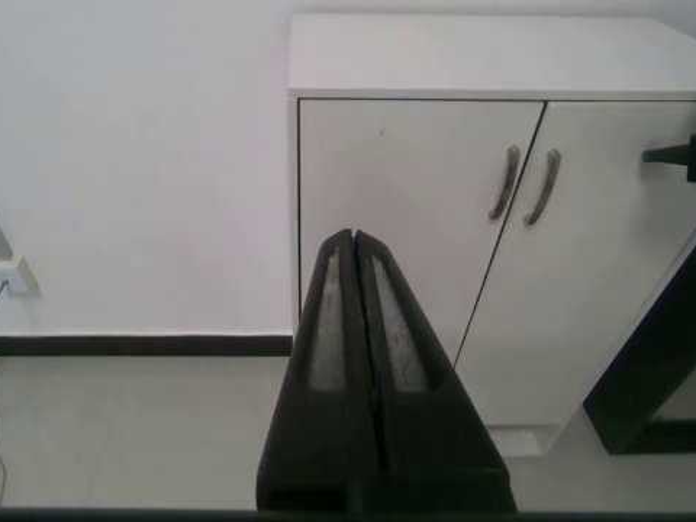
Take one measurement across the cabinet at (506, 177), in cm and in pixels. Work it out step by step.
Real span ≈ 65.1 cm
Edges: (292, 25), (661, 287)
Span in the image = √((661 − 292)² + (287 − 25)²) = 453 px
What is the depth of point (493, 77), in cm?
51.3
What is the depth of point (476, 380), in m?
0.859
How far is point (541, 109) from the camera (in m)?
0.509
